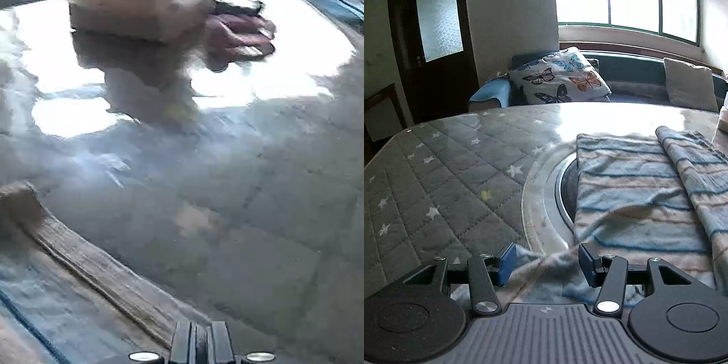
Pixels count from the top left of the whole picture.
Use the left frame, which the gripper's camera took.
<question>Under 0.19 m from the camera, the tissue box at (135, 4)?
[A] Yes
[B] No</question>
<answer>B</answer>
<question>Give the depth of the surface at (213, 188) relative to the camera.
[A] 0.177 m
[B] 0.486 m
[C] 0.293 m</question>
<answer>C</answer>
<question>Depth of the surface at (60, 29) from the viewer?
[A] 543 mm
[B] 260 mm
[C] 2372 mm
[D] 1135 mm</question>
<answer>A</answer>
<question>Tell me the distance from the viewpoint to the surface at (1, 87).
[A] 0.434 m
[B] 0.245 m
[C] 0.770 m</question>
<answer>A</answer>
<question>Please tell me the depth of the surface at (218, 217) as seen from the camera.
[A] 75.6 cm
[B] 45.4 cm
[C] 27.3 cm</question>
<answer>C</answer>
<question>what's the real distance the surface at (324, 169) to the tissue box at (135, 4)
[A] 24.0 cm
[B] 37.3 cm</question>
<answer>A</answer>
